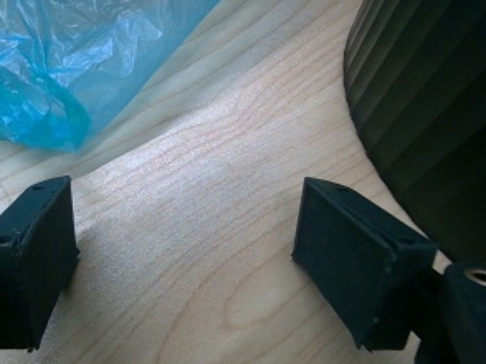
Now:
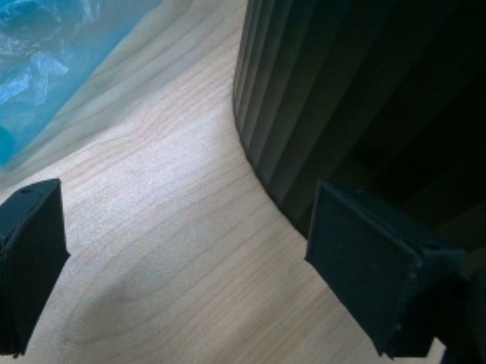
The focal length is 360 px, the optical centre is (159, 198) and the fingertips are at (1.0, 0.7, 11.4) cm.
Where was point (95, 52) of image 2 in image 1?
[191, 14]
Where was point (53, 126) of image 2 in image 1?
[132, 104]
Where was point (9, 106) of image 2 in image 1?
[89, 77]
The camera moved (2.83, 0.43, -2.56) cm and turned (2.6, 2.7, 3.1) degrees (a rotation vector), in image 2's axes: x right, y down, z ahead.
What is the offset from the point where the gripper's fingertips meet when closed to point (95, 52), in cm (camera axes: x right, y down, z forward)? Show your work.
Match in image 1: (191, 14)
Lens distortion: small
With the camera's turn undone = (191, 14) rotated by (-2.6, -2.7, -3.1) degrees = (164, 34)
Parallax in x = 164 - 95 = 69 px
Pixels from centre = 164 - 159 = 5 px
Depth = (focal length · move right - pixels from centre · move ahead) / parallax = (360 · 2.83 - 5 · (-2.56)) / 69 = (1018.8 - (-12.8)) / 69 = 1031.6 / 69 = 15.0 cm
Right of the camera = (x - centre x) · depth / focal length = (95 - 159) · 15.0 / 360 = -2.7 cm
Down from the camera = (y - centre y) · depth / focal length = (52 - 198) · 15.0 / 360 = -6.1 cm
From the fingertips = (right, down, depth) - fingertips = (-2.7, -6.1, 15.0) - (1.0, 0.7, 11.4) = (-3.7, -6.8, 3.6) cm
Would closing now pinch that exact spot? no
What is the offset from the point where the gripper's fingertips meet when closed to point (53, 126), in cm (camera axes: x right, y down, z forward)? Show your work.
Match in image 1: (132, 104)
Lens distortion: small
With the camera's turn undone = (132, 104) rotated by (-2.6, -2.7, -3.1) degrees = (111, 123)
Parallax in x = 111 - 53 = 58 px
Pixels from centre = 111 - 159 = -48 px
Depth = (focal length · move right - pixels from centre · move ahead) / parallax = (360 · 2.83 - (-48) · (-2.56)) / 58 = (1018.8 - 122.88) / 58 = 895.92 / 58 = 15.4 cm
Right of the camera = (x - centre x) · depth / focal length = (53 - 159) · 15.4 / 360 = -4.5 cm
Down from the camera = (y - centre y) · depth / focal length = (126 - 198) · 15.4 / 360 = -3.1 cm
From the fingertips = (right, down, depth) - fingertips = (-4.5, -3.1, 15.4) - (1.0, 0.7, 11.4) = (-5.5, -3.8, 4.0) cm
Would closing now pinch that exact spot? no
